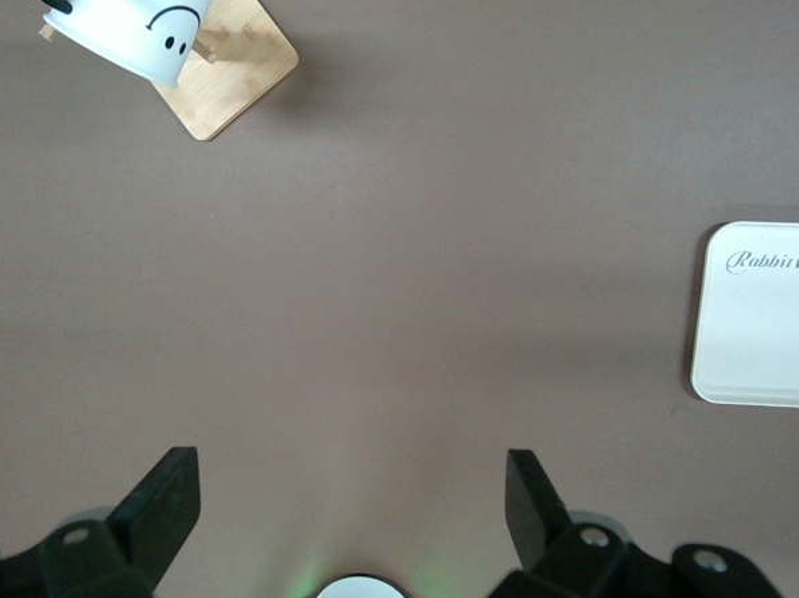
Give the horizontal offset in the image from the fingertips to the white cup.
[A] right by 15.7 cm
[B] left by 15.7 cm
[B]
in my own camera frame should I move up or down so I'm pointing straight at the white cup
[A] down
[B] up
[B]
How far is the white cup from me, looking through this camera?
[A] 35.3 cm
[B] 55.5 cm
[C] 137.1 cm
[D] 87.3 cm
[A]
